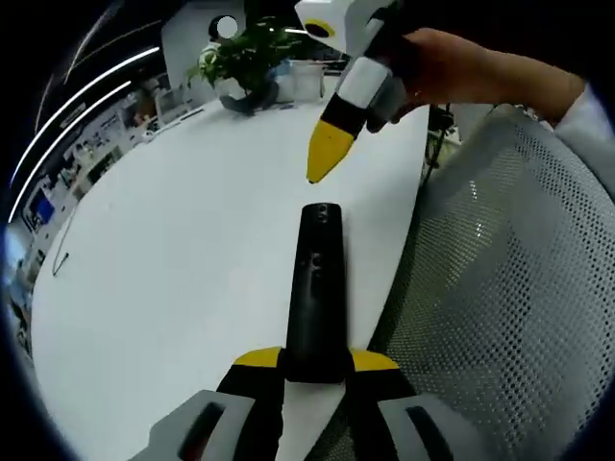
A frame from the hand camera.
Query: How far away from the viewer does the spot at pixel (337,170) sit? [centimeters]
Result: 24.8 cm
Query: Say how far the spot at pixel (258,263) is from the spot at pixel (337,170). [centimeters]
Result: 15.7 cm
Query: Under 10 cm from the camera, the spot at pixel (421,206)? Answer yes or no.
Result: no
